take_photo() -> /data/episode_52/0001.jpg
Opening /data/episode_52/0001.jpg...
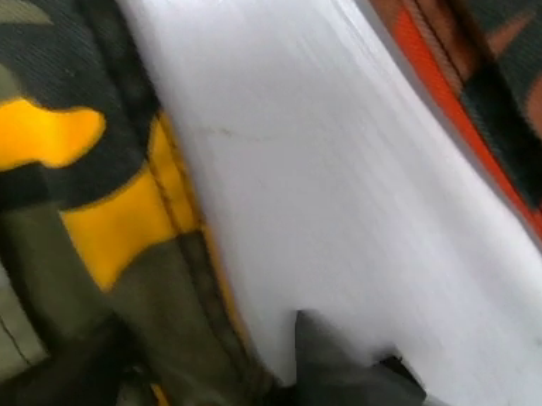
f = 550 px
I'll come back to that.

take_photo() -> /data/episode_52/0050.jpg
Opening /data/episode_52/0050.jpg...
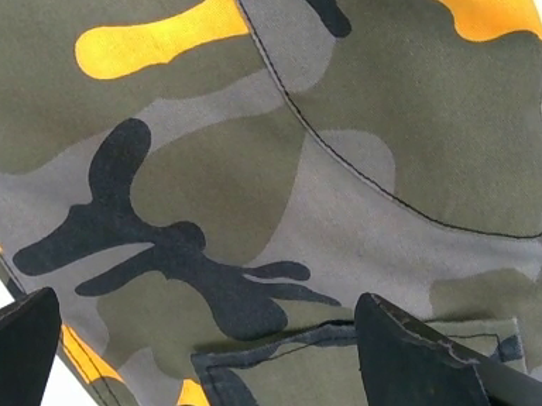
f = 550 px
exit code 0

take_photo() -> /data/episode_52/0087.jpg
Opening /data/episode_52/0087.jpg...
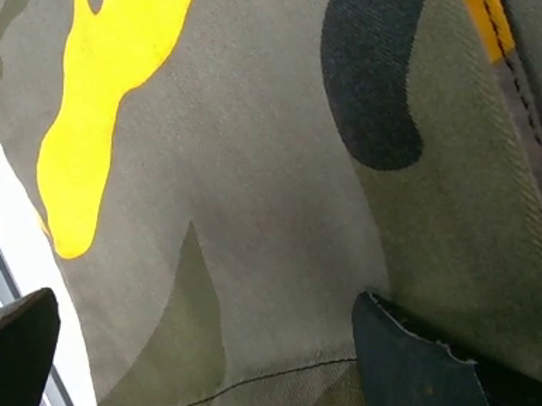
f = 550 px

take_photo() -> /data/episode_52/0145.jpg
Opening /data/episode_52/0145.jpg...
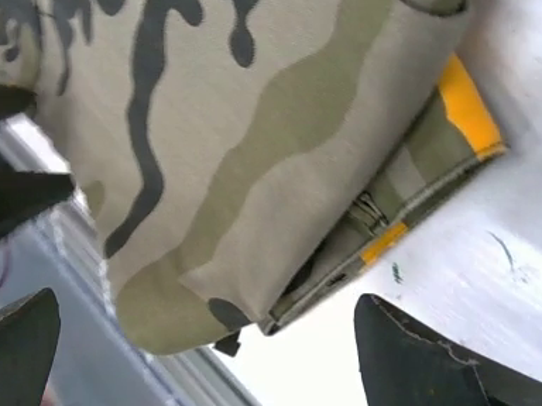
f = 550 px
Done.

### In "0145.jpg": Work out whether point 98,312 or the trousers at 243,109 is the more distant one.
point 98,312

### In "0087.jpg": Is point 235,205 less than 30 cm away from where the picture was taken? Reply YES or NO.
YES

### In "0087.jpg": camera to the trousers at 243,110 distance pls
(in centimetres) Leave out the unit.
14.7

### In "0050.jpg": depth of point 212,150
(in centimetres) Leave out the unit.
20.3

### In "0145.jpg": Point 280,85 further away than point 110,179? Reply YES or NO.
NO

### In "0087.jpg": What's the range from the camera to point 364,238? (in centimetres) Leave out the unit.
13.3

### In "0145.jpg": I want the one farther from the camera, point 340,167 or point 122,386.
point 122,386

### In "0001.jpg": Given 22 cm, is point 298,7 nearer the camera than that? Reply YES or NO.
YES

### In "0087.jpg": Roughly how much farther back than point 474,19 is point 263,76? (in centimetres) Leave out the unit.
3.5

